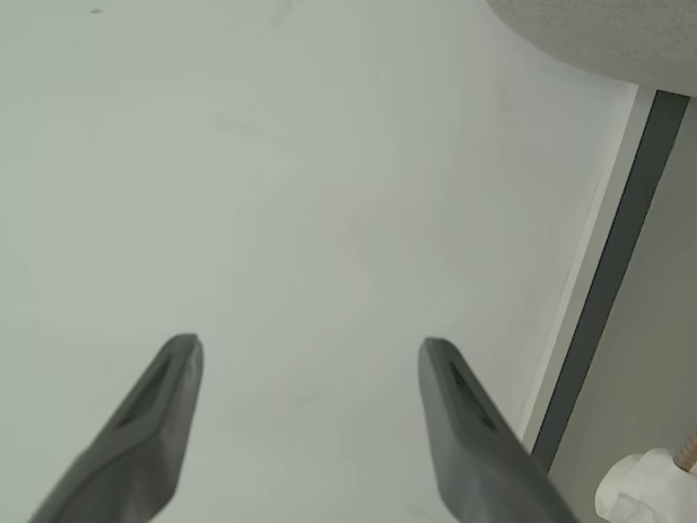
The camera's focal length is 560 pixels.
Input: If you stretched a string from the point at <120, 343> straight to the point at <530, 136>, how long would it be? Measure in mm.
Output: Around 506 mm, point to point.
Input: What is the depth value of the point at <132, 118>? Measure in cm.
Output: The depth is 52.1 cm.
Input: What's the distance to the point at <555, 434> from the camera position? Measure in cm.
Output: It's roughly 78.6 cm from the lens.
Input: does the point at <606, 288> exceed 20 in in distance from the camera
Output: yes
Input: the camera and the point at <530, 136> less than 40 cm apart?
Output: no
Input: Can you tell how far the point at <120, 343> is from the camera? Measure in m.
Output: About 0.604 m.
